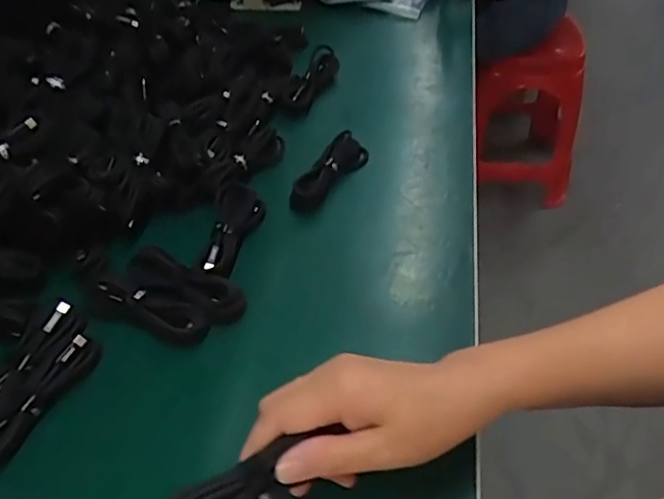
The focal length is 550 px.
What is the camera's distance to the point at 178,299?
1.463 feet

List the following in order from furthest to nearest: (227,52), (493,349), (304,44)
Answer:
(304,44)
(227,52)
(493,349)

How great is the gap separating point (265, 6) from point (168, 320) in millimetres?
564

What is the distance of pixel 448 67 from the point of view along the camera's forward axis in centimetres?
67.6

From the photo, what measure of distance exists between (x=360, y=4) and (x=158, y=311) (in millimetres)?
548

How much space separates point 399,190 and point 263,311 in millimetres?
211

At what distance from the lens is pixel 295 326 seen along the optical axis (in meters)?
0.636

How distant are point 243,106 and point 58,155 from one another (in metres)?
0.196

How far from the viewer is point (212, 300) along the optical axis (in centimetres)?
44.5

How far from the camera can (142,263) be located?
46.1 cm

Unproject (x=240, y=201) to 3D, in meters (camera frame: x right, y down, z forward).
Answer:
(-0.086, -0.045, 0.519)

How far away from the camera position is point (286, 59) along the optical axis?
66.1 cm

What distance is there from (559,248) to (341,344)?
1.378 meters

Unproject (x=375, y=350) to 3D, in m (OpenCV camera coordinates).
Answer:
(0.050, 0.116, 0.631)

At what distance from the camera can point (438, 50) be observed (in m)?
0.723

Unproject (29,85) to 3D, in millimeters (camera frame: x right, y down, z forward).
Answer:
(-295, -159, 537)

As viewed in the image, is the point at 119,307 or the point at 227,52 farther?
the point at 227,52

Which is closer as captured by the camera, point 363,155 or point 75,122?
point 75,122

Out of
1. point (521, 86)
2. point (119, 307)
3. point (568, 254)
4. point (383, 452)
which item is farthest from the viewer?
point (568, 254)

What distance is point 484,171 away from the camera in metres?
1.667

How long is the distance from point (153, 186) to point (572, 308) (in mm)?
1645

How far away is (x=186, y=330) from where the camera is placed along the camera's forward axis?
17.04 inches
